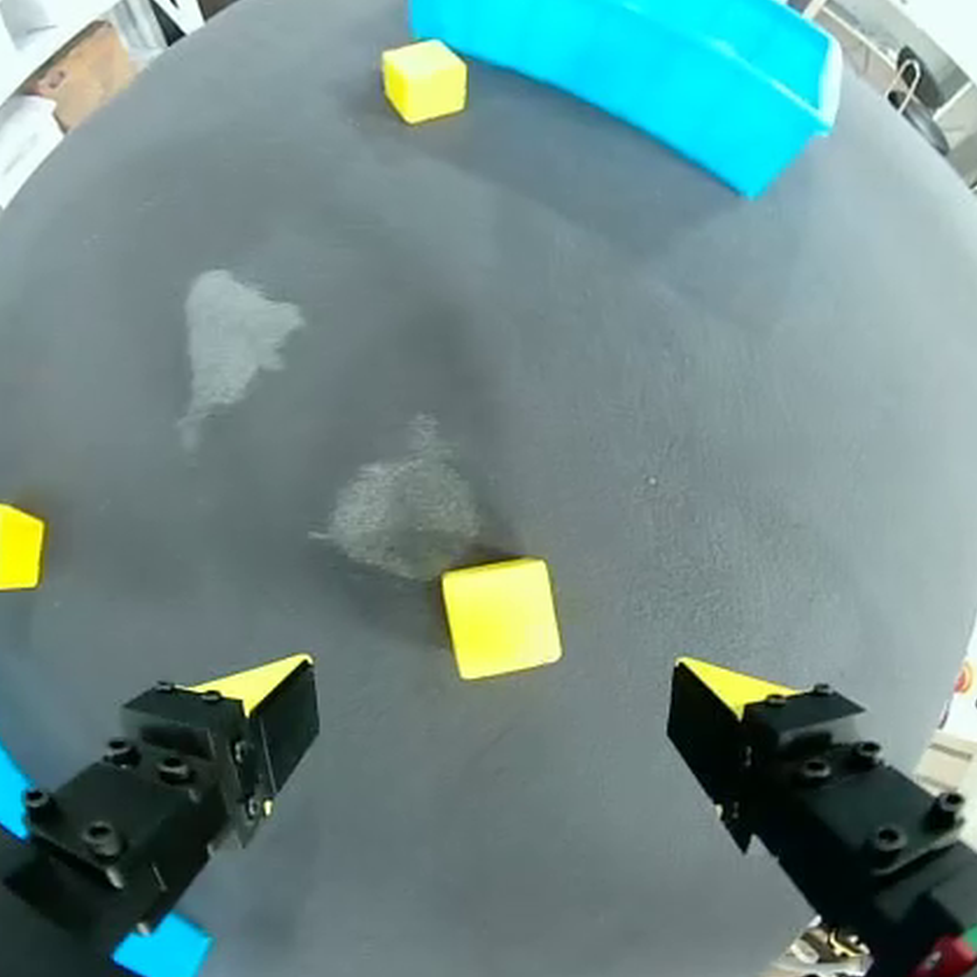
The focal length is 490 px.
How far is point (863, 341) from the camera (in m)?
0.20
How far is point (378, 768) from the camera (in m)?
0.15
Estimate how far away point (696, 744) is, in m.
0.09
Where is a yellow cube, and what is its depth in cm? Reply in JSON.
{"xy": [502, 616], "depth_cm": 13.2}
